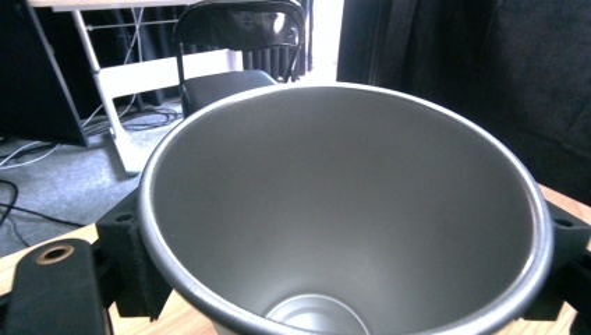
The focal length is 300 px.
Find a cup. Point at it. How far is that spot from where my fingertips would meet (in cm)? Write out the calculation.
Where the fingertips would meet: at (321, 187), depth ≈ 11.4 cm
Cup: at (344, 215), depth ≈ 13.5 cm
Ahead = object depth - fingertip depth = 13.5 - 11.4 = 2.1 cm
Right of the fingertips ≈ 1.2 cm
Down from the fingertips ≈ 1.4 cm
Straight-line distance = √(ahead² + right² + down²) = √(2.1² + 1.2² + 1.4²) = 2.8 cm
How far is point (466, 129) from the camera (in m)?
0.09
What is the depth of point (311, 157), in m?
0.13
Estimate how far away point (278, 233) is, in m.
0.13
